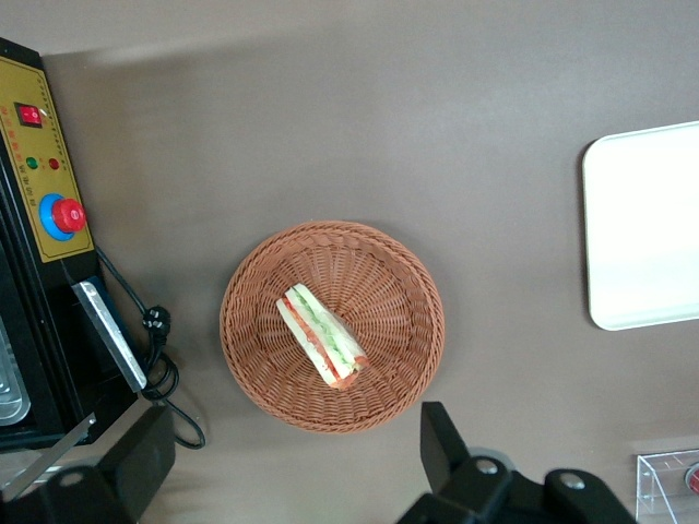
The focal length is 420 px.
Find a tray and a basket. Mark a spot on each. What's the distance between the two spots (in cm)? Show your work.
Tray: at (643, 229), depth ≈ 56.4 cm
Basket: at (404, 274), depth ≈ 55.7 cm
Gap in the image plane ≈ 32.8 cm
Depth gap = 56.4 - 55.7 = 0.7 cm
Straight-line distance = sqrt(gap in the image plane^2 + depth gap^2) = sqrt(32.8^2 + 0.7^2) = 32.8 cm
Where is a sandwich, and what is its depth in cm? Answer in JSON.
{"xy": [320, 334], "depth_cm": 51.9}
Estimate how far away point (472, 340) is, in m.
0.61
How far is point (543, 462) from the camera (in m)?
0.64
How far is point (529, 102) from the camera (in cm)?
53.8
